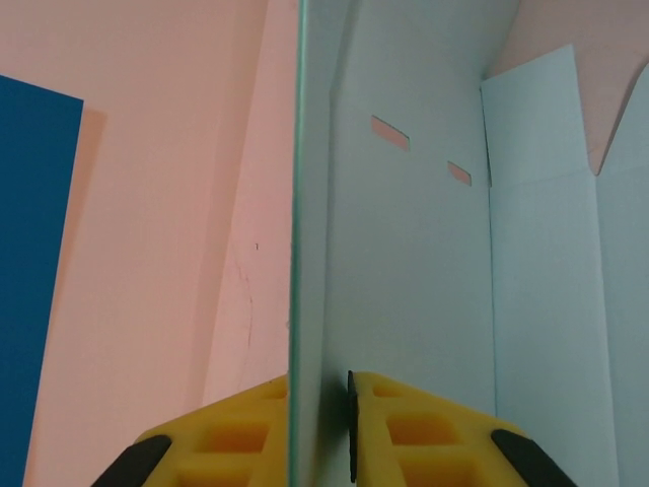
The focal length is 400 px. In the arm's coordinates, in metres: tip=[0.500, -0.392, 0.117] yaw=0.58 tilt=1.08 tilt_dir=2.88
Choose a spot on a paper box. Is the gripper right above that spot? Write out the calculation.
Paper box: pixel (426, 254)
Spot straight below the gripper: (523, 373)
Gap right in the picture ≈ 0.001 m
Gap up in the picture ≈ 0.039 m
Picture right, in the arm's axes = (cos(yaw), sin(yaw)) = (cos(0.58), sin(0.58)) = (0.836, 0.548)
Picture up, in the arm's axes = (-sin(yaw), cos(yaw)) = (-0.548, 0.836)
Move = gap right · picture right + gap up · picture up = 0.001 · (0.836, 0.548) + 0.039 · (-0.548, 0.836) = (-0.021, 0.033) m
Goal = tip + move = (0.500, -0.392) + (-0.021, 0.033) = (0.479, -0.359) m
Length of the move = √((-0.021)² + 0.033²) = 0.039 m
Lined up (within 0.02 m)? 0.039 ≥ 0.02, so no
